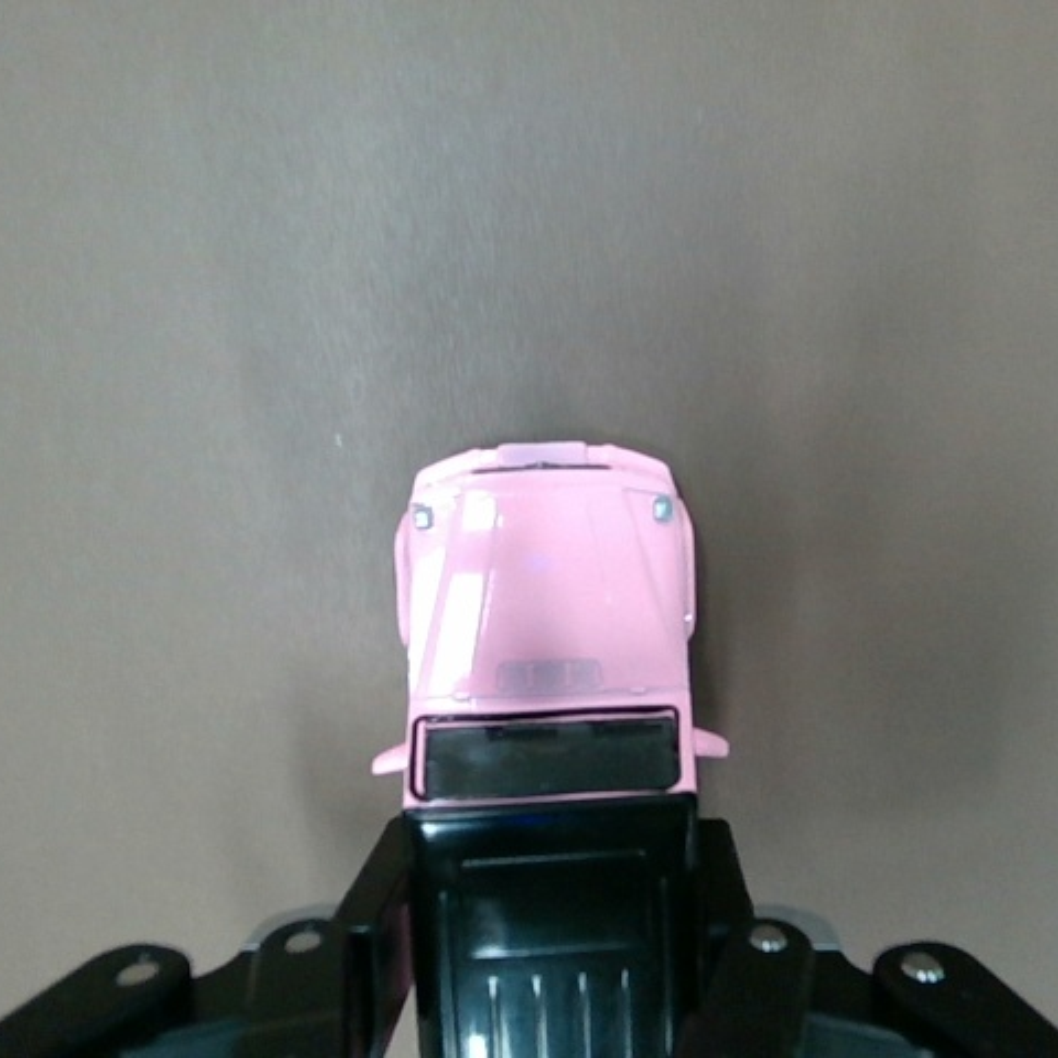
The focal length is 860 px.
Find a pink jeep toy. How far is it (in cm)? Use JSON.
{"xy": [547, 589], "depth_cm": 13.7}
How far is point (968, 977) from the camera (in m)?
0.104
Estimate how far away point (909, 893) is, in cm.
17.9
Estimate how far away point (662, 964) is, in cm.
12.5
